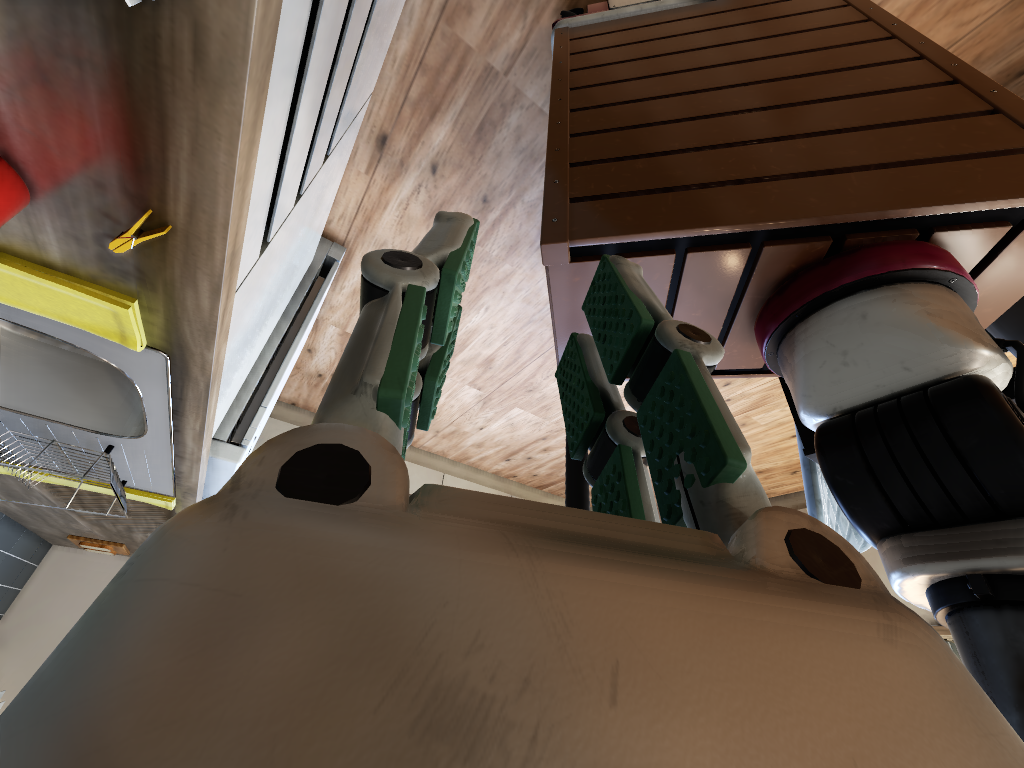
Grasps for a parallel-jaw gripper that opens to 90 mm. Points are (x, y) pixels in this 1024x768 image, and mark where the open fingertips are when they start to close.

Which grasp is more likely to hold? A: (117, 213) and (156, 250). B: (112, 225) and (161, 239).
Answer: A

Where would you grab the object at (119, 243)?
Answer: [[115, 215], [158, 247]]

